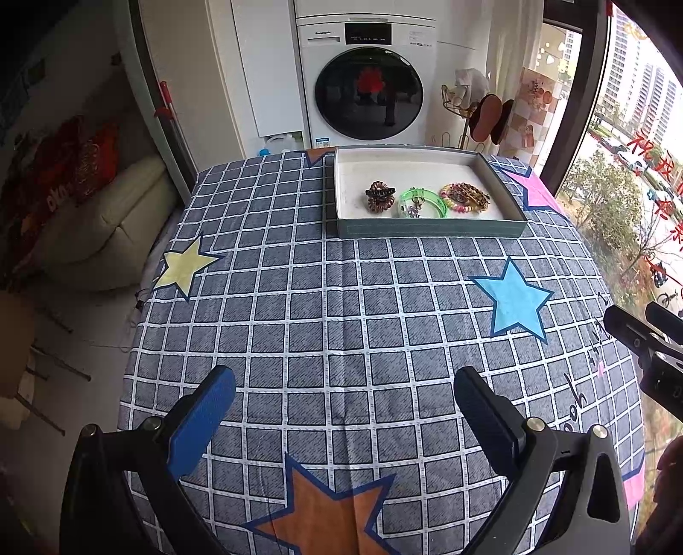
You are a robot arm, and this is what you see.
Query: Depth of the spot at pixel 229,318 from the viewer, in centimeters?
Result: approximately 29.7 centimeters
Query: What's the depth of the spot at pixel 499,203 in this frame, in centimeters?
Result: approximately 38.7 centimeters
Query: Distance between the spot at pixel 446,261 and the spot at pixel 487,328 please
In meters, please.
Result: approximately 0.103 meters
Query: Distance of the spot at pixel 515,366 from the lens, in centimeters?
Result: approximately 24.6 centimeters
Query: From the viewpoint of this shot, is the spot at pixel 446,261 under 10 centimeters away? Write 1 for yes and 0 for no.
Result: 0
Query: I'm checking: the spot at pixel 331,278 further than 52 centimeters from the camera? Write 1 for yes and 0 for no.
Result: 0
